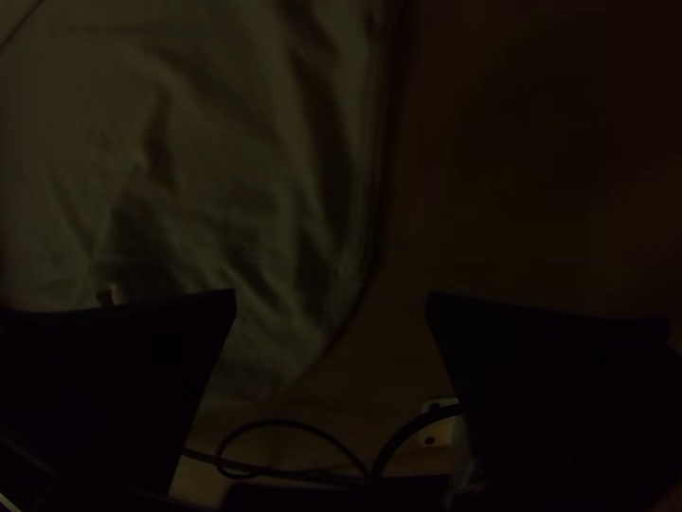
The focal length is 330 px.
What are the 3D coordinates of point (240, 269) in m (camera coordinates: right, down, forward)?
(-0.058, 0.009, 0.183)

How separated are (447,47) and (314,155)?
0.085m

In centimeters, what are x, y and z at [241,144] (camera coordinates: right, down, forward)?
(-5.2, -5.7, 15.7)

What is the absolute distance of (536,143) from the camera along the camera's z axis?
13.6cm

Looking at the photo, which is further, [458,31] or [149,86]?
[149,86]

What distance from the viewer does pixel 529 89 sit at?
12.6cm

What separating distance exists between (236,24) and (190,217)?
113 mm

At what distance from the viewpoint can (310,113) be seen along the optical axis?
0.476ft

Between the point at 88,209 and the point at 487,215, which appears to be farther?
the point at 88,209

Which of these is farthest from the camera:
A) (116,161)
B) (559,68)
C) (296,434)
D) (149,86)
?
(296,434)

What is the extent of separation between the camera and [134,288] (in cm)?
18.7

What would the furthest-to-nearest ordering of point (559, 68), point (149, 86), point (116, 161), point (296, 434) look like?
point (296, 434), point (116, 161), point (149, 86), point (559, 68)

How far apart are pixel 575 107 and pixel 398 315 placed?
0.495ft

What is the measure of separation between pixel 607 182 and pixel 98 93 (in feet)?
1.076

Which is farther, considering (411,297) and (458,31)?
(411,297)

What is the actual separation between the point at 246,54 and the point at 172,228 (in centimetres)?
11.1

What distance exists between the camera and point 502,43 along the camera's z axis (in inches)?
4.72

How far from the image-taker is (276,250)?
0.174 m

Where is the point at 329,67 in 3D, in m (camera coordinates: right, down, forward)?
(-0.005, -0.088, 0.135)

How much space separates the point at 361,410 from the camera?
20.9 cm

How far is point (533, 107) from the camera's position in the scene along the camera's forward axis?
0.129 metres

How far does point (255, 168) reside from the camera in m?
0.161

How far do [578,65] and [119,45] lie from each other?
27.9cm
